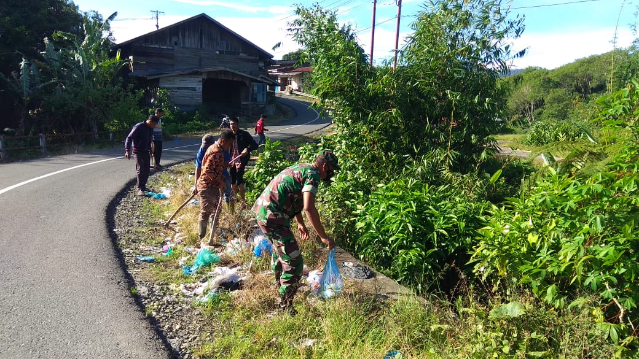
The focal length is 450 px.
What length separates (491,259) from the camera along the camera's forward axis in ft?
15.3

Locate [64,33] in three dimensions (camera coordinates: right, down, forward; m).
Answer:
(-11.43, -6.55, 20.00)

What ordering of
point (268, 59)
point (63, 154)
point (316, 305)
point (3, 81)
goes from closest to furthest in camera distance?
point (316, 305) → point (63, 154) → point (3, 81) → point (268, 59)

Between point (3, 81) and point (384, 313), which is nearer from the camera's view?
point (384, 313)

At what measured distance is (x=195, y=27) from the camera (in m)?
31.2

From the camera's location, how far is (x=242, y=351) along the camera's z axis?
3.70 m

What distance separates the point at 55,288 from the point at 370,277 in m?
3.37

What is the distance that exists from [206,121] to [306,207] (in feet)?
82.9

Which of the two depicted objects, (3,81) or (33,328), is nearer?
(33,328)

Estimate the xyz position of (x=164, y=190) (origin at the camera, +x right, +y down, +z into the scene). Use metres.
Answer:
(-3.36, 0.24, 9.71)

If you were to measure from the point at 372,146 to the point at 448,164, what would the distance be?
1338mm

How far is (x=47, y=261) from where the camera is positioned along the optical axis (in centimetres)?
532

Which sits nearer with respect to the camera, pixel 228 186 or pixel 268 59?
pixel 228 186

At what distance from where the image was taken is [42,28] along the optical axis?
22.0 meters

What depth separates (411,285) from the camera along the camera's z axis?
205 inches

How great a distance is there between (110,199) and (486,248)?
22.6ft

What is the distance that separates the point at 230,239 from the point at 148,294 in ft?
5.74

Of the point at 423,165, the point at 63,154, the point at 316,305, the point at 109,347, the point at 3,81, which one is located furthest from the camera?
the point at 3,81

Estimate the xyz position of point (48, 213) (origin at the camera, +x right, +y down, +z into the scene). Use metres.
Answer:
(-4.42, 0.55, 7.29)

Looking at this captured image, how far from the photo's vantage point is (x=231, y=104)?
34219 mm

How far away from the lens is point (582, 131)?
562 cm

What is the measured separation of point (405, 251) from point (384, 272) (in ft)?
2.01

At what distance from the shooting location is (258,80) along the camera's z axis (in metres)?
31.9
